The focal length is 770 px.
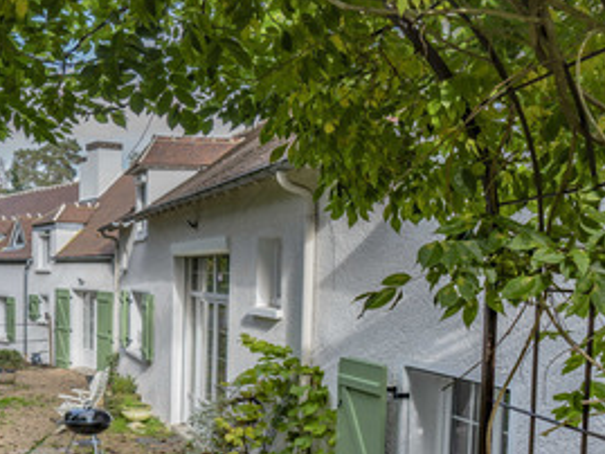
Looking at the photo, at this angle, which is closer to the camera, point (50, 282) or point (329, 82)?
point (329, 82)

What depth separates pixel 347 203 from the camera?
356 centimetres

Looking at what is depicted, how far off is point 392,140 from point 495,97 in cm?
58

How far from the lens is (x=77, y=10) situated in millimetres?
3636

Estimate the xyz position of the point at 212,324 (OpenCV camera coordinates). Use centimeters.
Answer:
(-115, 124, 970)

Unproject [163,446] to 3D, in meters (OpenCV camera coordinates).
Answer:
(-1.76, 2.79, 9.49)

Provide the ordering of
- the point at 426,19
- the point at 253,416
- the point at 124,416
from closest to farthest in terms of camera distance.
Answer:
the point at 426,19, the point at 253,416, the point at 124,416

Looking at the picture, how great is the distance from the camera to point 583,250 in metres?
2.00

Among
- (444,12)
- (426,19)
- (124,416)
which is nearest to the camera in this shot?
(444,12)

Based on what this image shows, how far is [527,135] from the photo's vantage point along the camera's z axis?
8.43ft

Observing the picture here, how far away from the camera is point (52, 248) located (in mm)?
18208

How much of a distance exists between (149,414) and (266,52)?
8.56 m

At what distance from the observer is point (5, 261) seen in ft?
66.9

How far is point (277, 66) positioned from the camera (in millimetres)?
3046

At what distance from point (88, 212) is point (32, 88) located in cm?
1516

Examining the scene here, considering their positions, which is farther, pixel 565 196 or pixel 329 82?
pixel 329 82

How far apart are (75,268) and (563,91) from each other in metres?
15.7

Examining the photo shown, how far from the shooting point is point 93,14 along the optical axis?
414 centimetres

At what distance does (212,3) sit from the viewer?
12.3 feet

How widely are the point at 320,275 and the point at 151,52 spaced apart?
3.44 metres

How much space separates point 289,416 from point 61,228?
502 inches

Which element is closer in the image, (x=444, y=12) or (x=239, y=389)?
(x=444, y=12)

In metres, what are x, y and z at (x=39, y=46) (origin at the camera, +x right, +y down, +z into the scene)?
(-1.22, -0.84, 3.51)
